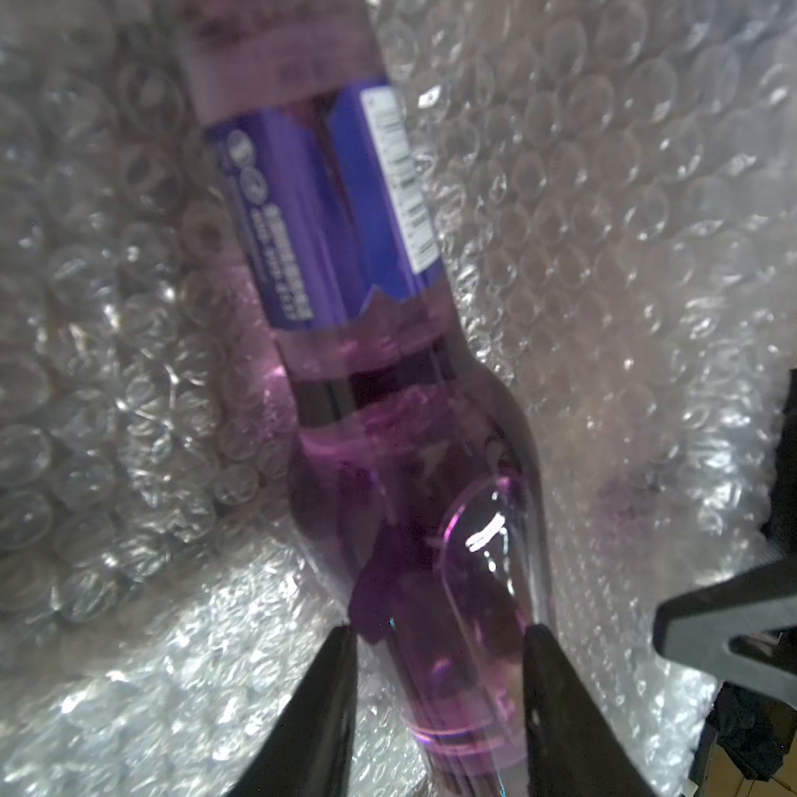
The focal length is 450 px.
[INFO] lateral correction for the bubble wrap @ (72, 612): Left
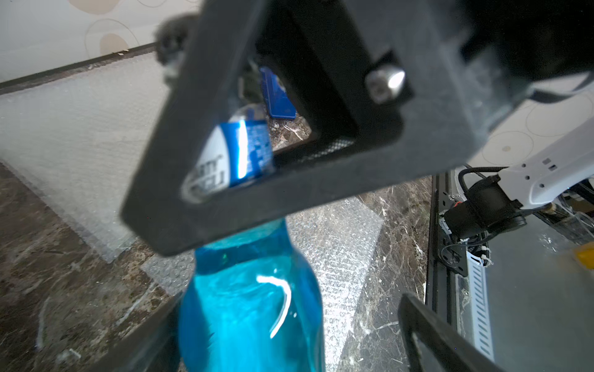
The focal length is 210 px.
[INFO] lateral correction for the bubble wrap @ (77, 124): Left
